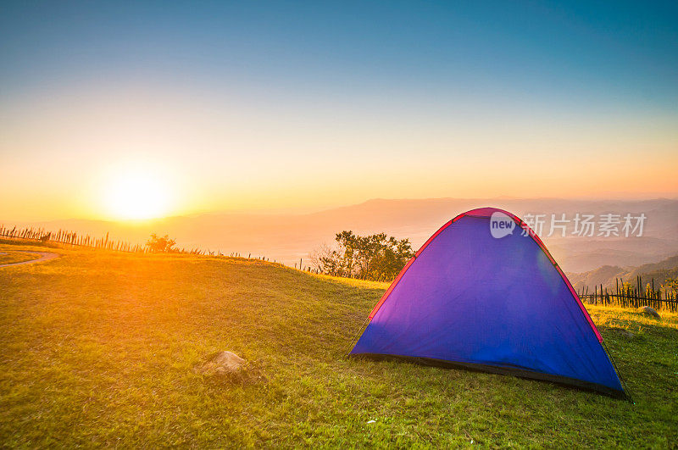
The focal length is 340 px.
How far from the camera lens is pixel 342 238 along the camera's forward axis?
33.4m

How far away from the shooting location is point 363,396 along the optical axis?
6613 mm

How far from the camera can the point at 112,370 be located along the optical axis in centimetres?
650

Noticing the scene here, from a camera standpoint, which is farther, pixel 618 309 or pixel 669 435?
pixel 618 309

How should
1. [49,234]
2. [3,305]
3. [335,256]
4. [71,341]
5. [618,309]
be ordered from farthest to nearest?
1. [335,256]
2. [49,234]
3. [618,309]
4. [3,305]
5. [71,341]

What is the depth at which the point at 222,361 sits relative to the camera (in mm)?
6801

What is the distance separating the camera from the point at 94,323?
8.53 m

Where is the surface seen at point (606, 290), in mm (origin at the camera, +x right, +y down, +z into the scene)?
(15642, 3818, 20156)

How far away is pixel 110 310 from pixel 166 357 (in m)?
3.47

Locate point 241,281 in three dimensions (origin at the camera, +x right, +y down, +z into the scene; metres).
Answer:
(-4.17, 2.44, 14.81)

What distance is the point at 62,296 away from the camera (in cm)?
1005

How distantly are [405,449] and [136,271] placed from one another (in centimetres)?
1310

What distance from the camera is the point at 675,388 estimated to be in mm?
7473

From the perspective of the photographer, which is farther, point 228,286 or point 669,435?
point 228,286

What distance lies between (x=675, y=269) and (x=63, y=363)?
90.6m

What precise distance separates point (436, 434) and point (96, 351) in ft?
22.2

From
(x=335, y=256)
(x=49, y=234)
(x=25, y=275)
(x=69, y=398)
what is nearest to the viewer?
(x=69, y=398)

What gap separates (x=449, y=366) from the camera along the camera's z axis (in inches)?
316

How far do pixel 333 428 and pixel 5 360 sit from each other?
622cm

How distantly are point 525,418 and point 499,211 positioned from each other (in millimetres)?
4539

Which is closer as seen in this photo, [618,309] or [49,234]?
[618,309]

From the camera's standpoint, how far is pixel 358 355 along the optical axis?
27.8 feet

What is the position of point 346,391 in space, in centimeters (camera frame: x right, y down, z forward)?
(14, 326, 672)
